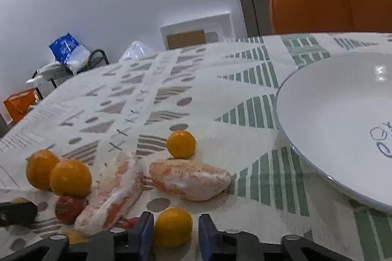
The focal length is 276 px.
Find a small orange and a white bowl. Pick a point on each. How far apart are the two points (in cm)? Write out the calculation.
Small orange: at (171, 225), depth ~ 16.4 cm
White bowl: at (352, 116), depth ~ 20.5 cm
Difference across the image ~ 17.5 cm
Depth difference = 20.5 - 16.4 = 4.1 cm
Distance = sqrt(difference across the image**2 + depth difference**2) = sqrt(17.5**2 + 4.1**2) = 18.0 cm
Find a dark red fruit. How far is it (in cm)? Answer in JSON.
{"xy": [68, 207], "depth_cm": 20.8}
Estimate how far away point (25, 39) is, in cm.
187.6
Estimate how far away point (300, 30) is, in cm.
53.7
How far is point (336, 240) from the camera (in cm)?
13.7
